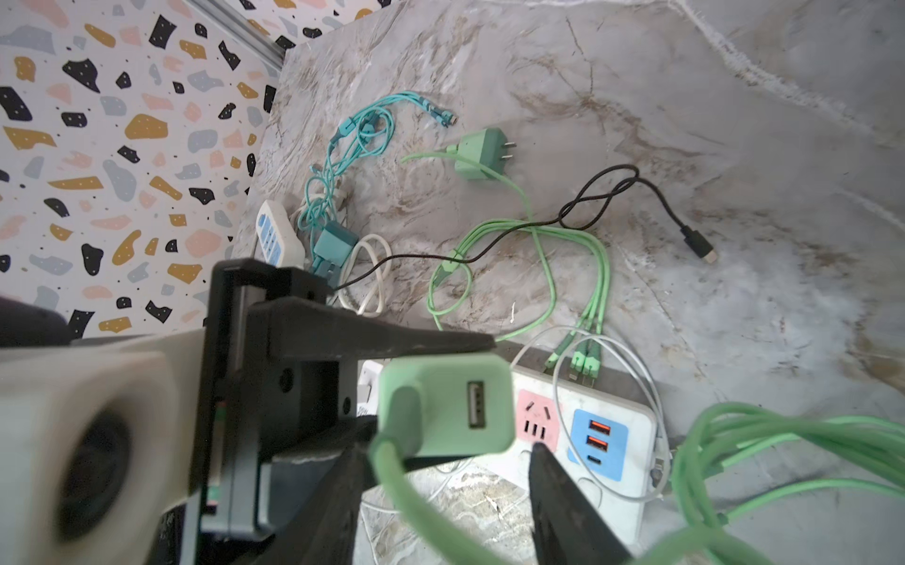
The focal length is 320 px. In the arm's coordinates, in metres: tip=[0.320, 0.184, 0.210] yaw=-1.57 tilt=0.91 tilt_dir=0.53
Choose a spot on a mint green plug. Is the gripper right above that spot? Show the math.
Mint green plug: at (482, 146)
Going straight down, the gripper lands at: (572, 415)
Gap right in the picture ≈ -0.061 m
Gap up in the picture ≈ 0.232 m
Picture right, in the arm's axes = (cos(yaw), sin(yaw)) = (cos(-1.57), sin(-1.57)) = (0.001, -1.000)
Picture up, in the arm's axes = (-sin(yaw), cos(yaw)) = (1.000, 0.001)
Move = gap right * picture right + gap up * picture up = -0.061 * (0.001, -1.000) + 0.232 * (1.000, 0.001) = (0.232, 0.061) m
Target = tip + move = (0.320, 0.184) + (0.232, 0.061) = (0.552, 0.245) m
Length of the move = sqrt(0.232^2 + 0.061^2) = 0.240 m
Lined up (within 0.02 m)? 0.240 >= 0.02, so no
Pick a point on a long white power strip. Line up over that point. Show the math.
Long white power strip: at (611, 424)
Going straight down, the gripper lands at: (572, 415)
Gap right in the picture ≈ 0.025 m
Gap up in the picture ≈ -0.004 m
Picture right, in the arm's axes = (cos(yaw), sin(yaw)) = (cos(-1.57), sin(-1.57)) = (0.001, -1.000)
Picture up, in the arm's axes = (-sin(yaw), cos(yaw)) = (1.000, 0.001)
Move = gap right * picture right + gap up * picture up = 0.025 * (0.001, -1.000) + (-0.004) * (1.000, 0.001) = (-0.004, -0.025) m
Target = tip + move = (0.320, 0.184) + (-0.004, -0.025) = (0.316, 0.159) m
Length of the move = sqrt((-0.004)^2 + (-0.025)^2) = 0.025 m
Lined up before moving (within 0.02 m)? 0.025 >= 0.02, so no
